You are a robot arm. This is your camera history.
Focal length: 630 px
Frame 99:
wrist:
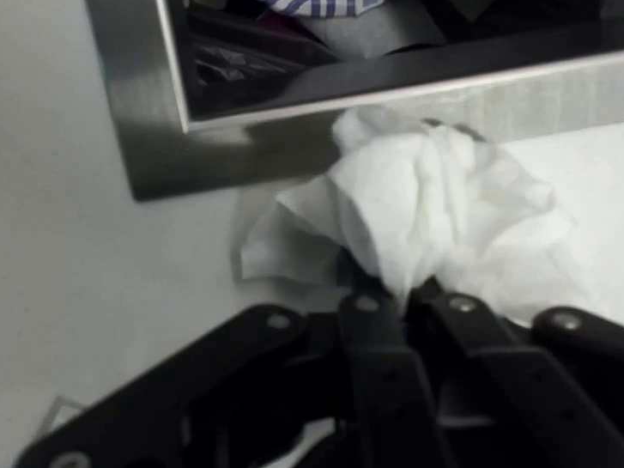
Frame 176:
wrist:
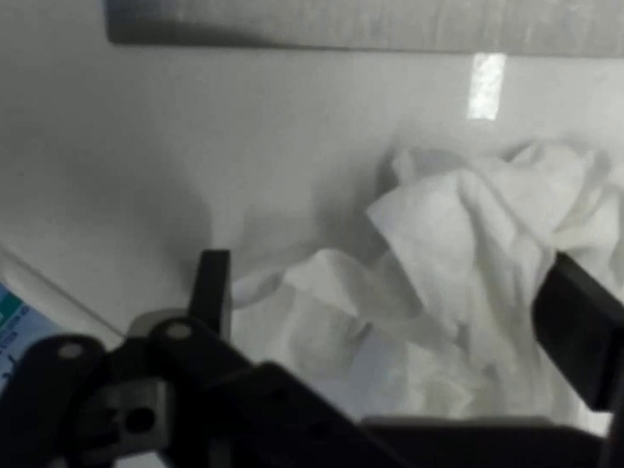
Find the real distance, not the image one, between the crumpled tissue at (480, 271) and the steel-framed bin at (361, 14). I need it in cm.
roughly 7.1cm

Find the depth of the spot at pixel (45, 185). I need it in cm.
roughly 15.8cm

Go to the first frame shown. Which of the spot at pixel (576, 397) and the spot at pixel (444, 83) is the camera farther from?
the spot at pixel (444, 83)

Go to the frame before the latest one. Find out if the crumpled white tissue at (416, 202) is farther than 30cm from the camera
no

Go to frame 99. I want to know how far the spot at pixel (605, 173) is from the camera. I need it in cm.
roughly 18.1cm

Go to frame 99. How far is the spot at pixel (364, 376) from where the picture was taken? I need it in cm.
roughly 9.9cm

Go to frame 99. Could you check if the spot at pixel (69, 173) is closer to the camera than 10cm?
no

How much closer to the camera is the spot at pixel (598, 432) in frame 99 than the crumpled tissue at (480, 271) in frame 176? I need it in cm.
7.8cm

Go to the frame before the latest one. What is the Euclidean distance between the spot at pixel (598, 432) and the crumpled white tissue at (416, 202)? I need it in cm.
roughly 7.3cm

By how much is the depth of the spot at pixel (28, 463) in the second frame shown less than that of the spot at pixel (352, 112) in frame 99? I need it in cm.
7.8cm

